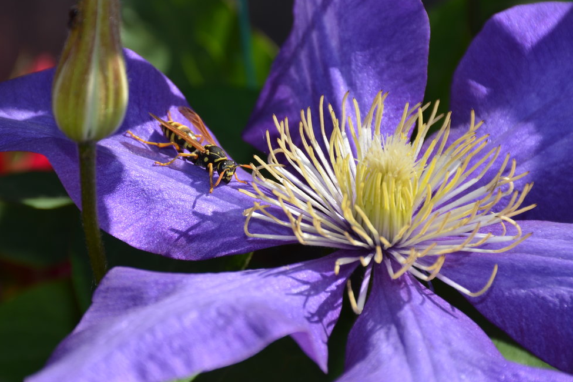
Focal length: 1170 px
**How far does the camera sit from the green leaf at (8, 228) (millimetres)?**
194 mm

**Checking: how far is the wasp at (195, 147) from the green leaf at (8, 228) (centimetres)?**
5.5 cm

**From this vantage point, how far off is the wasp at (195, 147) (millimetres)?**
150 mm

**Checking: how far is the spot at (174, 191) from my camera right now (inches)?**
5.7 in

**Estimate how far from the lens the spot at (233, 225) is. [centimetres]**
14.4 cm

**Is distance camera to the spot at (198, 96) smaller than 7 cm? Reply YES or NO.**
NO

